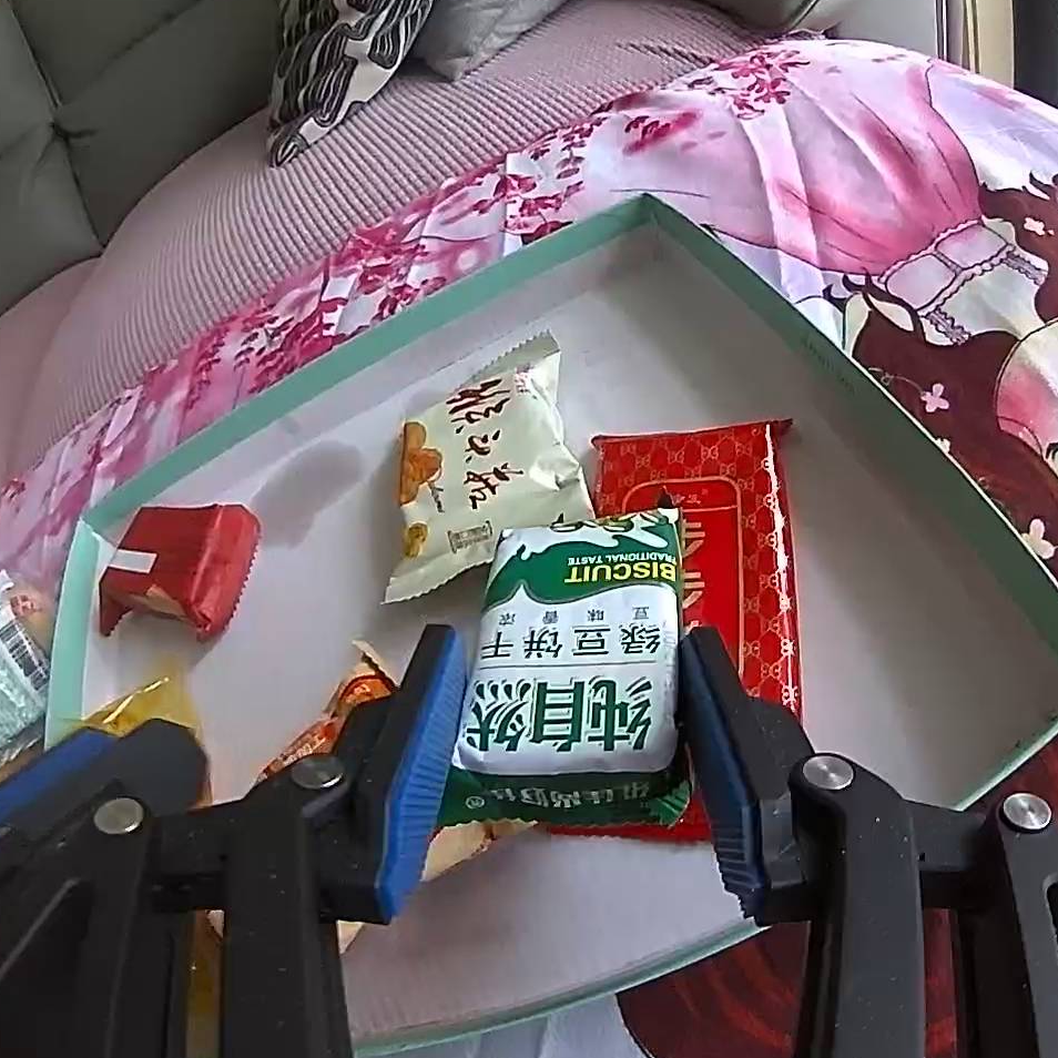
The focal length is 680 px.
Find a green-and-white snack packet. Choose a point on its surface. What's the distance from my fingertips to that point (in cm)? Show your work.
Where the fingertips would meet: at (569, 653), depth ≈ 12.9 cm
Green-and-white snack packet: at (566, 725), depth ≈ 10.6 cm
Ahead = object depth - fingertip depth = 10.6 - 12.9 = -2.3 cm
Right of the fingertips ≈ -0.1 cm
Down from the fingertips ≈ 0.6 cm
Total distance = sqrt(ahead^2 + right^2 + down^2) = sqrt((-2.3)^2 + (-0.1)^2 + 0.6^2) = 2.4 cm
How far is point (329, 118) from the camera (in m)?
0.478
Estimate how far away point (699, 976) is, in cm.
11.6
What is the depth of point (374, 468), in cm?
24.7
